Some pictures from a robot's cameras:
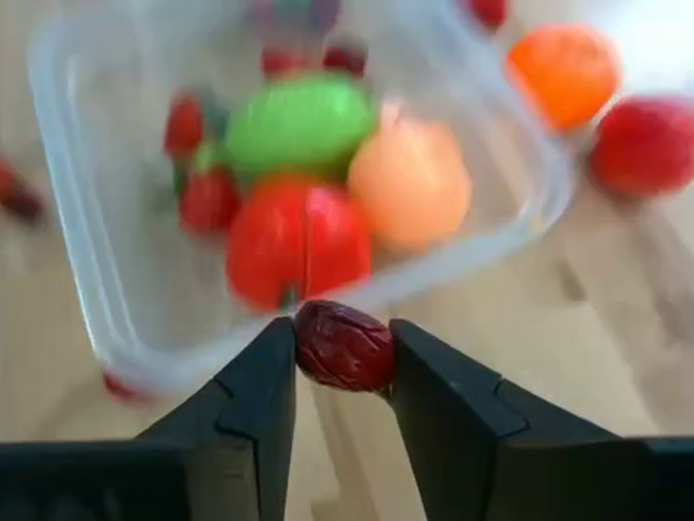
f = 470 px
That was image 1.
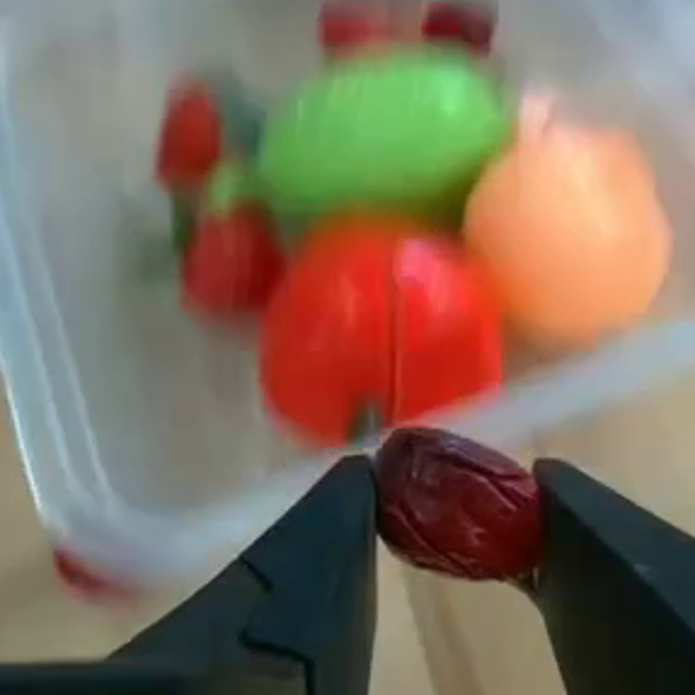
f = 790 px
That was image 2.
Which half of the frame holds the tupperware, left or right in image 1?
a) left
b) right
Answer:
a
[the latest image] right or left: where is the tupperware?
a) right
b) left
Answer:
b
